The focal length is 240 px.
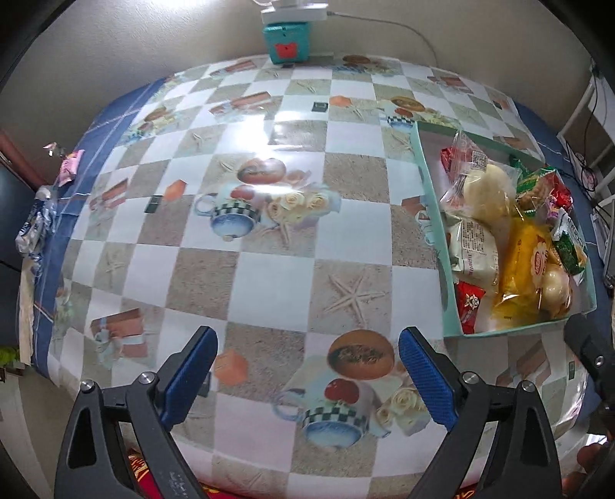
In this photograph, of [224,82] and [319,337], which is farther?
[224,82]

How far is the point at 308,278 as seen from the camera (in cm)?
19.3

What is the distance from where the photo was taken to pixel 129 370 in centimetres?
16.9

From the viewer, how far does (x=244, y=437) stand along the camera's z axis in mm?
149

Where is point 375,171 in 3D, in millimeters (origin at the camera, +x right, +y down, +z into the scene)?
(71, -96, 225)

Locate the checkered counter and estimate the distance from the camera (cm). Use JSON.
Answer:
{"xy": [268, 276], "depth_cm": 19.5}

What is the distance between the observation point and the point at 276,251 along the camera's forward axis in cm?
20.2

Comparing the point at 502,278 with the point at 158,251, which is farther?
the point at 158,251

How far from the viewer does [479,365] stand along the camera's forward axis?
0.155 metres

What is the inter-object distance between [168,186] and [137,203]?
0.049 m

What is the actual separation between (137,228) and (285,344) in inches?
8.43

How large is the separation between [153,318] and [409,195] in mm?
279

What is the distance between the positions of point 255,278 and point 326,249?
64 millimetres

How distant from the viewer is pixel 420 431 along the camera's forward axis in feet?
0.463

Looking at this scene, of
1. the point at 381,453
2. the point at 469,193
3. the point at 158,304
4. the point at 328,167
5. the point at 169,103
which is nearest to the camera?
the point at 381,453

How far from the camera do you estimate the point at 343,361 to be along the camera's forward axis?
17.0cm

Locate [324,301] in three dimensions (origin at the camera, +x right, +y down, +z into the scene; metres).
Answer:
(0.014, 0.030, 0.186)

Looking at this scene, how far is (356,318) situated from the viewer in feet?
0.590
